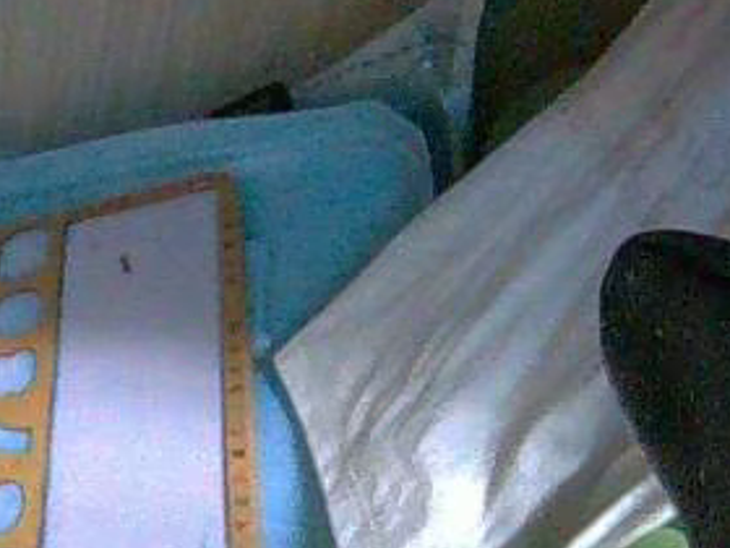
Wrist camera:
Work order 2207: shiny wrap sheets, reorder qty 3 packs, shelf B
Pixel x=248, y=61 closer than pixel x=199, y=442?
nope
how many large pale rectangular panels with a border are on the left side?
There is one.
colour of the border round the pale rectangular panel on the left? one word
Orange
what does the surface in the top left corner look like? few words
light brown, wood-like surface
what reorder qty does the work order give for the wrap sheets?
The reorder quantity is 3 packs.
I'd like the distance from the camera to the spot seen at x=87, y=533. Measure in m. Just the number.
0.467
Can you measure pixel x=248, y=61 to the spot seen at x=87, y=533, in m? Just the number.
0.273
